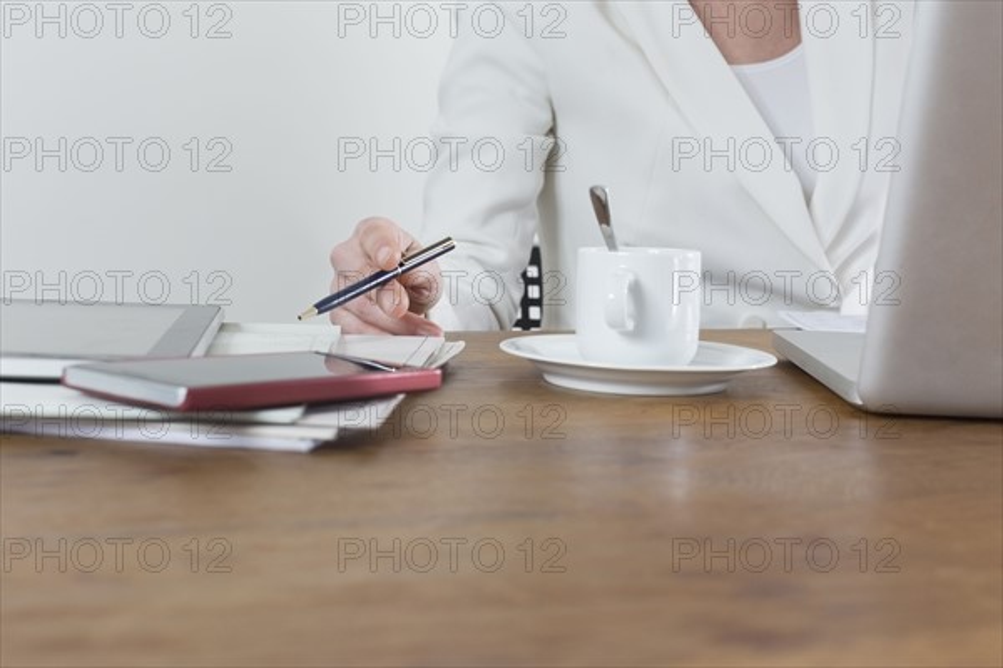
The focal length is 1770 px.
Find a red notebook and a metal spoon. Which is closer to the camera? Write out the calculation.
Red notebook: at (243, 379), depth ≈ 80.0 cm
Metal spoon: at (604, 214), depth ≈ 108.1 cm
Compare the depths: 80.0 < 108.1
Closer: red notebook
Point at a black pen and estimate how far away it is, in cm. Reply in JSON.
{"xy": [380, 278], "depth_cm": 113.6}
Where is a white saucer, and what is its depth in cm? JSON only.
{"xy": [637, 378], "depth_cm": 95.9}
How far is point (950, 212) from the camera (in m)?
0.827
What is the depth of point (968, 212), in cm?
82.6
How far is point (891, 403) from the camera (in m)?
0.889
